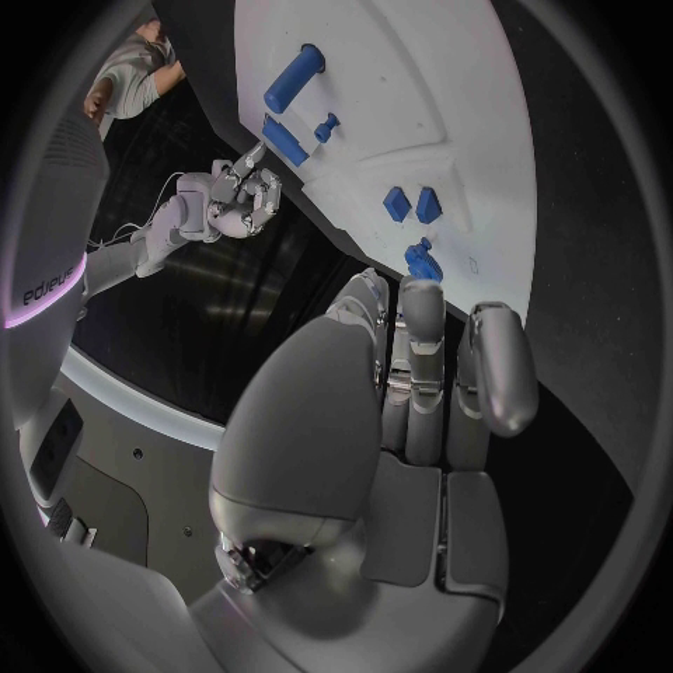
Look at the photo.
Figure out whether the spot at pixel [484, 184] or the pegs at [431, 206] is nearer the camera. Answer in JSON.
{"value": "spot at pixel [484, 184]"}
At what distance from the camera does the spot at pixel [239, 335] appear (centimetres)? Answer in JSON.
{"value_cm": 99.6}
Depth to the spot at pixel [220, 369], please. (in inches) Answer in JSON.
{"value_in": 41.5}
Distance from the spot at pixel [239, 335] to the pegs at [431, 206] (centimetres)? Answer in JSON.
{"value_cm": 109.3}
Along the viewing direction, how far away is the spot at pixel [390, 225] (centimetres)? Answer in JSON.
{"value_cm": 23.1}
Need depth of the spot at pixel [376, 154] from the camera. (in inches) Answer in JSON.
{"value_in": 5.1}
